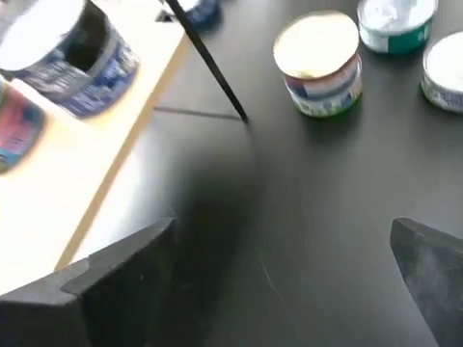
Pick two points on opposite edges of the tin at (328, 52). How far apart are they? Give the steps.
Actual span ≈ 7.9 cm
Edge pixels: (280, 69), (358, 43)
Apparent span = √((358 − 280)² + (69 − 43)²) = 82 px
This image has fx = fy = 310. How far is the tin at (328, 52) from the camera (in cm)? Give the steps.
Distance = focal length × actual span ÷ apparent span = 310 × 7.9 ÷ 82 = 29.9 cm
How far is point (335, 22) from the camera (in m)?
0.32
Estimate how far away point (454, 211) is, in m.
0.28
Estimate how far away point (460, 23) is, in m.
0.36
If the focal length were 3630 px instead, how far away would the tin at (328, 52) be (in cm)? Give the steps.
Distance = focal length × actual span ÷ apparent span = 3630 × 7.9 ÷ 82 = 349.7 cm
